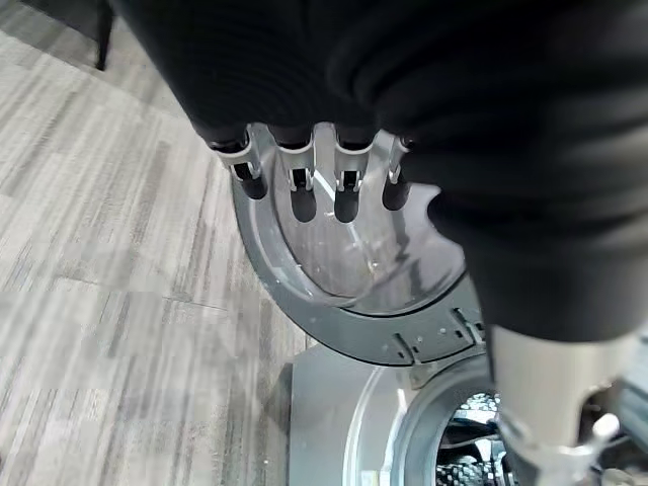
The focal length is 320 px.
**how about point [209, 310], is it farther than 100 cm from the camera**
nope

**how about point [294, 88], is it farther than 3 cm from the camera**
yep

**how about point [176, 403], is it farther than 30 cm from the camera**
yep

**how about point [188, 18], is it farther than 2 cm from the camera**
yep

